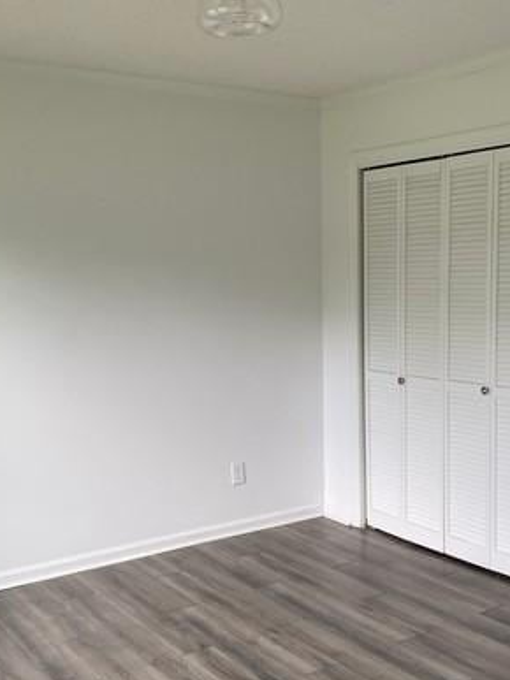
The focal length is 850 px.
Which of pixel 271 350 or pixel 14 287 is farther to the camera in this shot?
pixel 271 350

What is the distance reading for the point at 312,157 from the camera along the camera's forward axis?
4.89m

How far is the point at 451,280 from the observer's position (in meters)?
4.20

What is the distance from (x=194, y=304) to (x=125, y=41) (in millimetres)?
1412

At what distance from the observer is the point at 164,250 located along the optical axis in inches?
173

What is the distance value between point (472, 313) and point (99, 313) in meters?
1.81

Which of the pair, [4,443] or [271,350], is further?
[271,350]

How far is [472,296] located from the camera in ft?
13.4

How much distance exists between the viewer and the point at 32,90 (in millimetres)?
3978

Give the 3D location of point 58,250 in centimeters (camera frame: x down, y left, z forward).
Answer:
(-42, 93, 407)

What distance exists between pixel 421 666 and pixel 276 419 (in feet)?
6.30

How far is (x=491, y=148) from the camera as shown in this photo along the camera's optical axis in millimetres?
3955

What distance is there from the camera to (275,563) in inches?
169

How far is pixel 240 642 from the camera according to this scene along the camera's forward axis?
3396 mm

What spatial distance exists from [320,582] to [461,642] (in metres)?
0.83

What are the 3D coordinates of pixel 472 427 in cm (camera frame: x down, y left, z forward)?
(43, -105, 412)

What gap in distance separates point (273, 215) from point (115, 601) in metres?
2.22

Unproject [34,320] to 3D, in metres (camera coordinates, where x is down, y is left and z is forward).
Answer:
(-0.09, 1.03, 4.01)

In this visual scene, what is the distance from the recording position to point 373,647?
10.9 ft

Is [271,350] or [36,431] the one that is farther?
[271,350]

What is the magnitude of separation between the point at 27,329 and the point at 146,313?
0.63 m
